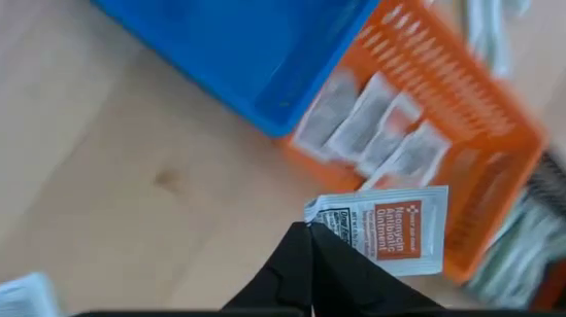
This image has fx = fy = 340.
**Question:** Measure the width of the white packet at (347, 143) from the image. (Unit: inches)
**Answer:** 0.9 inches

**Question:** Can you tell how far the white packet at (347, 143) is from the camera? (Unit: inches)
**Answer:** 8.8 inches

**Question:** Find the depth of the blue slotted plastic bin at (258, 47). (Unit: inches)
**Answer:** 8.1 inches

